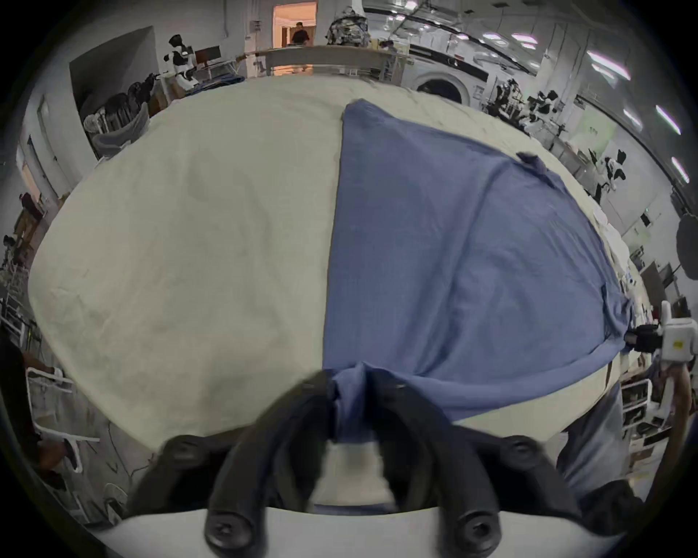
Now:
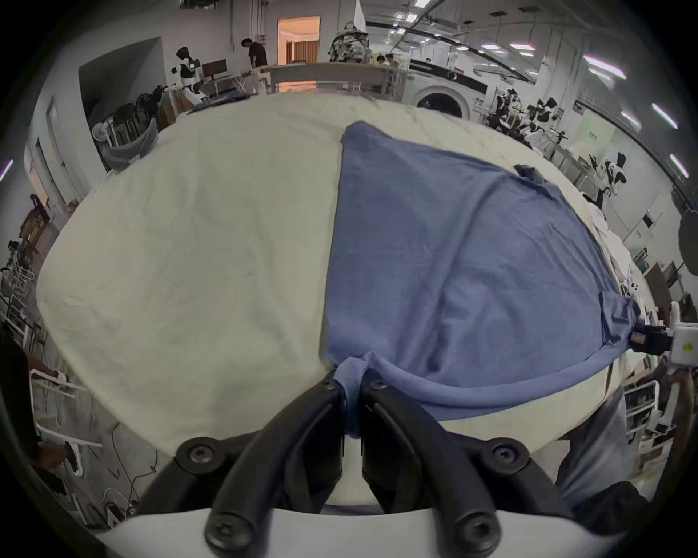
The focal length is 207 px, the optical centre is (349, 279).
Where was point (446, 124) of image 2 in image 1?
[447, 108]
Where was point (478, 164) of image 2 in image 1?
[481, 148]
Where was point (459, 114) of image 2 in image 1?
[459, 101]
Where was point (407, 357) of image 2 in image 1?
[419, 344]
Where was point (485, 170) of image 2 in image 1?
[489, 154]
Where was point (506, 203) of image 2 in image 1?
[511, 188]
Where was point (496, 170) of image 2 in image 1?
[500, 156]
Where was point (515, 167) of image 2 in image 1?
[518, 154]
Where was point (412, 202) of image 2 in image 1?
[417, 181]
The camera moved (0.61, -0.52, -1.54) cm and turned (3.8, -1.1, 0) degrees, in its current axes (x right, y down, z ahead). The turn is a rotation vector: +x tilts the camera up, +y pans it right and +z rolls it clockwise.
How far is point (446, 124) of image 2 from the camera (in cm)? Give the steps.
Same point in image 1: (447, 108)
Lens distortion: too large to triangulate
Depth by eye ≈ 52.9 cm
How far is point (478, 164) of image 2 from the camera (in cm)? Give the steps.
Same point in image 1: (481, 148)
Lens distortion: too large to triangulate
Depth by eye ≈ 33.8 cm
